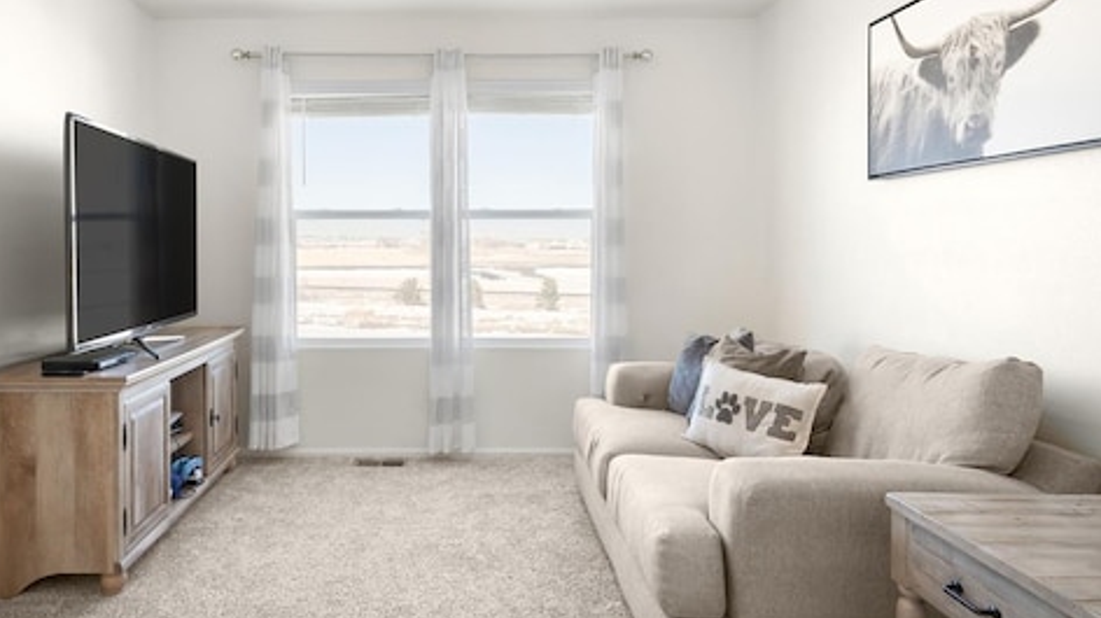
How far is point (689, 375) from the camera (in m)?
3.412
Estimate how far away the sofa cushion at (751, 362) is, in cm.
304.0
